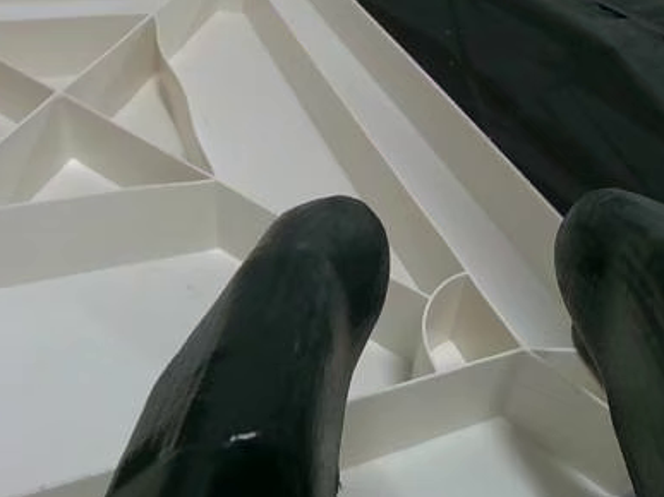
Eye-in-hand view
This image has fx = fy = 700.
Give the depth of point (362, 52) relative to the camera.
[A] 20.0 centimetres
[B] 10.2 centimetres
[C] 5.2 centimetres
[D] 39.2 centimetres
D
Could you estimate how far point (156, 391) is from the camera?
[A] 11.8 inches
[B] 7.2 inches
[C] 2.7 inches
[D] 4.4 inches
C
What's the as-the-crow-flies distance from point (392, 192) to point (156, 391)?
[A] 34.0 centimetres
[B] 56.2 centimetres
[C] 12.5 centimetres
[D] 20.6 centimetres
D
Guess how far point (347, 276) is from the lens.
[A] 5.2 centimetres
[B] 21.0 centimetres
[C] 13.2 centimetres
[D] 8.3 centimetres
D
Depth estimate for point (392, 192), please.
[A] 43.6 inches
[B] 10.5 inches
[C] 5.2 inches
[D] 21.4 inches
B
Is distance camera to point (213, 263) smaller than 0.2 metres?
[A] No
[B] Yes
A
